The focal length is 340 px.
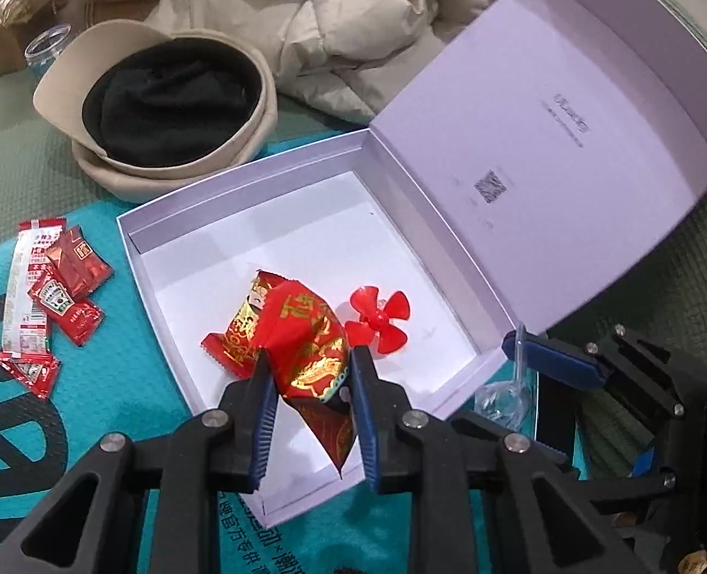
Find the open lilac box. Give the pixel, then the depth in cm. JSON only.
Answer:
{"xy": [236, 182], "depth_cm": 24.3}

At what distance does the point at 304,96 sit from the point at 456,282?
252 millimetres

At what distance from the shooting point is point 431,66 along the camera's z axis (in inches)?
8.58

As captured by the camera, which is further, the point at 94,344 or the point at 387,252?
the point at 387,252

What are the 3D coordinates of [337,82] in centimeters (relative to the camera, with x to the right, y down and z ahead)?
(-1.3, -21.5, 31.4)

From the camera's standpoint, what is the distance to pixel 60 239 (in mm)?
212

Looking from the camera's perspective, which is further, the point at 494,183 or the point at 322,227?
the point at 322,227

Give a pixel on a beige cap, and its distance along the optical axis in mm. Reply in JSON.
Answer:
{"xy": [161, 98], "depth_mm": 228}

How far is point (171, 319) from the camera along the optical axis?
0.759 ft

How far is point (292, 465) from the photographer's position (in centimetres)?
21.9

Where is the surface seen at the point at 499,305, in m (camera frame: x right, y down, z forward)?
(0.111, 0.015, 0.243)

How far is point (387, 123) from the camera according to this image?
256 mm

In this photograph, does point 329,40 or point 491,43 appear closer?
point 491,43

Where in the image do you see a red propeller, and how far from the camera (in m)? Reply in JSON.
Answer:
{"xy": [376, 322], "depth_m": 0.244}

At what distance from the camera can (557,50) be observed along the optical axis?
172 millimetres

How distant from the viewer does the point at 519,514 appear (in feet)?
0.17

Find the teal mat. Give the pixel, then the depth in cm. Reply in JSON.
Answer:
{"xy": [105, 404], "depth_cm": 19.2}

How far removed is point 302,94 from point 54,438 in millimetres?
409

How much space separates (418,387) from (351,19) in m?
0.33

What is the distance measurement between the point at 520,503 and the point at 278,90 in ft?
1.32

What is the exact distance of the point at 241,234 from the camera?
26.9 cm
